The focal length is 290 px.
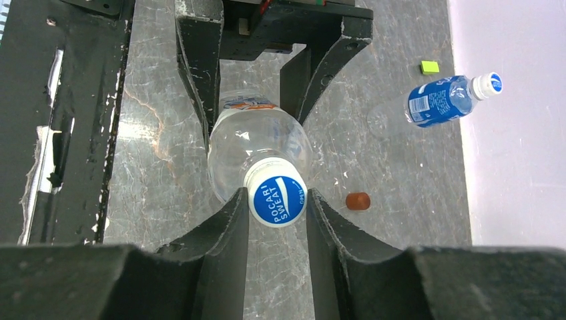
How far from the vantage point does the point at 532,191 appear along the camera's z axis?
570mm

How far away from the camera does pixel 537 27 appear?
0.590 metres

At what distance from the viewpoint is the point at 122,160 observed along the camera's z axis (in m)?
0.347

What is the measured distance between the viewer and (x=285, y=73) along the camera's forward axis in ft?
0.758

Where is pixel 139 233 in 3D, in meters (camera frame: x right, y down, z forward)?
(-0.170, 0.086, 0.342)

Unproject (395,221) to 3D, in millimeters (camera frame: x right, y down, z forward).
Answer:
(211, 111, 533)

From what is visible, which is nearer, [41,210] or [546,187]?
[41,210]

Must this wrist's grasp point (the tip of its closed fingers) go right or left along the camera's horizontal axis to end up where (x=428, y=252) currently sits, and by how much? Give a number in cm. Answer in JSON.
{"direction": "right", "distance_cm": 1.9}

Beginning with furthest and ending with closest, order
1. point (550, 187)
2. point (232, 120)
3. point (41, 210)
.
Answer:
1. point (550, 187)
2. point (41, 210)
3. point (232, 120)

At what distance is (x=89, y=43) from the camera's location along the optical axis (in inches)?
13.71

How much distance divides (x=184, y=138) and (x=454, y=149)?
1.929ft

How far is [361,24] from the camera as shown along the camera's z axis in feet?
0.509

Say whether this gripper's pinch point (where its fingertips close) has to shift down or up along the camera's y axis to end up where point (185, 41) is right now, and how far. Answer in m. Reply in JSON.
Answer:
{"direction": "up", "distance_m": 0.076}

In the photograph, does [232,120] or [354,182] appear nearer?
[232,120]

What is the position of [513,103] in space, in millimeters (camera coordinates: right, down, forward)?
(498, -123, 613)

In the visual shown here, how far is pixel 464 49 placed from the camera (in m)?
0.719

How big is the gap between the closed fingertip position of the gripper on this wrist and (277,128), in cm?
4.6

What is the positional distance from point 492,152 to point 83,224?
0.769 metres

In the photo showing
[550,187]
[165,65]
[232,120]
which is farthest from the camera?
[550,187]

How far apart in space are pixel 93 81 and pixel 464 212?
72.5 cm

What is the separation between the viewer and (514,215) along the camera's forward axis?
591 millimetres

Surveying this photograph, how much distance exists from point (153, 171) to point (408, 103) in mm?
386

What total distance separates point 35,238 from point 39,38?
0.222 metres

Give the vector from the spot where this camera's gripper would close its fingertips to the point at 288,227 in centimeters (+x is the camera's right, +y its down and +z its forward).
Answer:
(1.2, 8.3, 28.0)

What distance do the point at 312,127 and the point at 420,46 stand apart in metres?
0.385

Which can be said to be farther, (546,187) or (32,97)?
(546,187)

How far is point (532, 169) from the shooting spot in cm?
57.2
